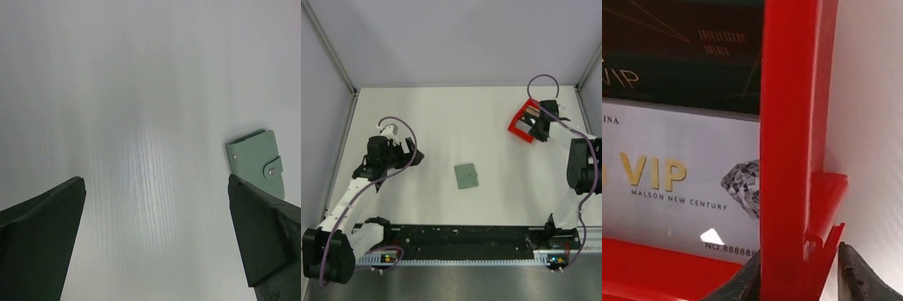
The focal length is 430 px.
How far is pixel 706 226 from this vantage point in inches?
6.11

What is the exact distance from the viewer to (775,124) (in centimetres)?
8.6

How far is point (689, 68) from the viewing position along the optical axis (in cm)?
14.8

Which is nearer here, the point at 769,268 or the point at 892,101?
the point at 769,268

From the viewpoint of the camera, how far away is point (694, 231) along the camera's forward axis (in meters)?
0.16

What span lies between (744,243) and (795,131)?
7.6 cm

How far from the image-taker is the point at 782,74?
0.273ft

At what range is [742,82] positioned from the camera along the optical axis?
0.477 feet

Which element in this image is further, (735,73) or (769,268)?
(735,73)

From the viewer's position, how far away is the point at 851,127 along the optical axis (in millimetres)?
164

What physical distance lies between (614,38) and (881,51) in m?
0.09

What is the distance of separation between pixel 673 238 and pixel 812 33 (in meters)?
0.10

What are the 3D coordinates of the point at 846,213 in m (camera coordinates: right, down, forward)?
(0.038, 0.025, 0.171)

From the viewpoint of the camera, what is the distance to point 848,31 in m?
0.16

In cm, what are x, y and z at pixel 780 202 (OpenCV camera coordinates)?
(0.6, 1.1, 9.1)

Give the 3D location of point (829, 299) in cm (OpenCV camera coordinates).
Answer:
(3.3, 6.5, 18.0)

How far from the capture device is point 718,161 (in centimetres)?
14.9

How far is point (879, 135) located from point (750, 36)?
0.205 ft

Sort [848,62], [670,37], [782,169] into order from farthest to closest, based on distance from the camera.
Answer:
[848,62] → [670,37] → [782,169]

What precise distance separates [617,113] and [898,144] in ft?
0.33

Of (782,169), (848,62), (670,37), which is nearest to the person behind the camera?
(782,169)

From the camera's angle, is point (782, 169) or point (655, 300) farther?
point (655, 300)

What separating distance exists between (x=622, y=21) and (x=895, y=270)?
133mm
